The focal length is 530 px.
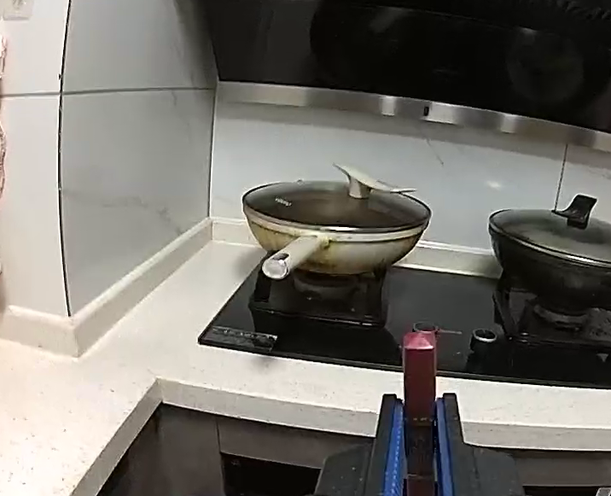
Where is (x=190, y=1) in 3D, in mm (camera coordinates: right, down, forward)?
(-237, -462, 909)

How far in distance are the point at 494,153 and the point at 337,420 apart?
710mm

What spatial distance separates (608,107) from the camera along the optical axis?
0.898m

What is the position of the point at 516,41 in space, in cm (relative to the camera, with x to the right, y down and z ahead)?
(37.1, -38.8, 85.8)

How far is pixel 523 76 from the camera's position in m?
0.908

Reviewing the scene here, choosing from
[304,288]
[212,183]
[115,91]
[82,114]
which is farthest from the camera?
[212,183]

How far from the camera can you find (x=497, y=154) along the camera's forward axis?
1073 millimetres

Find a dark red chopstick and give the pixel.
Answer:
(419, 364)

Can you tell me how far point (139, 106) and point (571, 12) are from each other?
740 mm

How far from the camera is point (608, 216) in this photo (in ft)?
3.478

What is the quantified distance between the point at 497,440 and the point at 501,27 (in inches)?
27.69

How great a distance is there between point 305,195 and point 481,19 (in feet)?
1.471

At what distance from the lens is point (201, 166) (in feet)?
3.761

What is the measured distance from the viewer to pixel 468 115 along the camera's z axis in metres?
0.999

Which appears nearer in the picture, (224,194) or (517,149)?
(517,149)

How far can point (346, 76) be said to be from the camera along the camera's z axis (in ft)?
3.291

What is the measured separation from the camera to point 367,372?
0.717 m

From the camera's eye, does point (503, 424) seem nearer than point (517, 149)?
Yes
